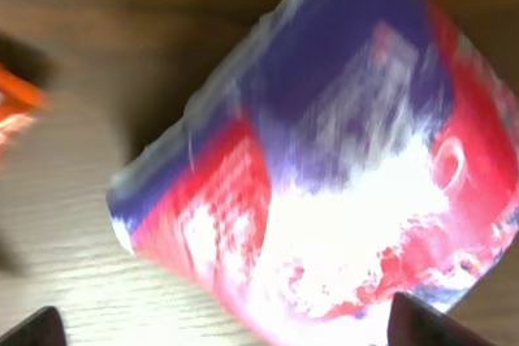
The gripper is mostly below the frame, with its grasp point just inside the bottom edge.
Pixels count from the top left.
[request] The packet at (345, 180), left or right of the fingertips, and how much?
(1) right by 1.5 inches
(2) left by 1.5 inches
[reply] 1
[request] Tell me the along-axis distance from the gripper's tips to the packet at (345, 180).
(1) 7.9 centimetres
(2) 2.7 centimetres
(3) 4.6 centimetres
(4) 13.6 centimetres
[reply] 3
